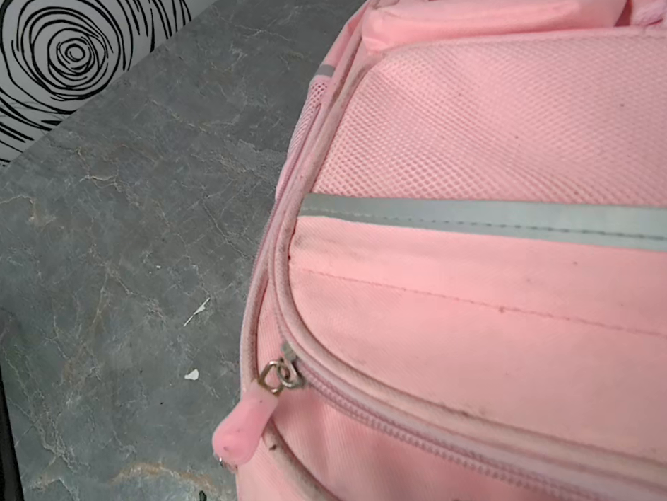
Input: Seen from the camera, which is farther off, the spot at pixel (477, 432) or the spot at pixel (299, 28)?
Options: the spot at pixel (299, 28) | the spot at pixel (477, 432)
Output: the spot at pixel (299, 28)
Input: What distance separates the spot at pixel (19, 115) from the camera?
Options: 25.9 centimeters | 55.4 centimeters | 118.4 centimeters
Output: 55.4 centimeters
Input: Looking at this photo, what's the depth of the spot at pixel (176, 217)?
Options: 39.2 centimeters | 19.2 centimeters
Output: 39.2 centimeters
Input: Please report the distance between the lens and the spot at pixel (61, 117).
Options: 58.0 centimeters | 121.0 centimeters | 83.8 centimeters | 40.2 centimeters
Output: 58.0 centimeters
